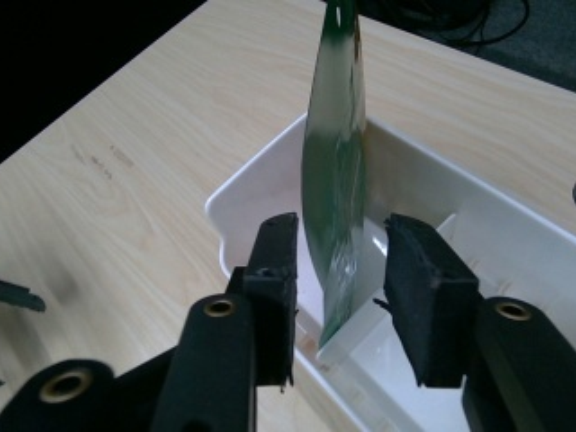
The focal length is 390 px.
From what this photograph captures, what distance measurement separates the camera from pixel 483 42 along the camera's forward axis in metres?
1.251

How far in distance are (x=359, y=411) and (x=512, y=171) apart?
22.5 centimetres

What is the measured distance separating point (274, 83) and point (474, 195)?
0.281 metres

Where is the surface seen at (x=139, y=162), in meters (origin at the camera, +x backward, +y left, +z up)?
(-0.437, 0.163, 0.059)

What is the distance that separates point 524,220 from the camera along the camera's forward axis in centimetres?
21.2

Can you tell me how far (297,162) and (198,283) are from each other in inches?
5.36

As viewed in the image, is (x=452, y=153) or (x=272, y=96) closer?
(x=452, y=153)

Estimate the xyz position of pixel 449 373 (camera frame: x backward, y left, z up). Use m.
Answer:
(-0.075, -0.032, -0.031)

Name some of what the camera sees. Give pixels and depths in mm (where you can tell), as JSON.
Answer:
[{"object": "tray", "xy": [553, 261], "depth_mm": 216}, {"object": "pouch", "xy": [333, 170]}]

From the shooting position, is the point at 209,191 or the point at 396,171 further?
the point at 209,191

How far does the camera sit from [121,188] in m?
0.426

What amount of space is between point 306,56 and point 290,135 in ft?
0.675

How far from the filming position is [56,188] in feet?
1.488

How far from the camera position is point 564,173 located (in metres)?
0.302

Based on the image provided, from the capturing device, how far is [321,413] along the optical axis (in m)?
0.268

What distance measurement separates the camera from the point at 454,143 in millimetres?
344

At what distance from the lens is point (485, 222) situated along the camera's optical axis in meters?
0.242

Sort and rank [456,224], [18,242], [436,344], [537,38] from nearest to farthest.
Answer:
1. [436,344]
2. [456,224]
3. [18,242]
4. [537,38]
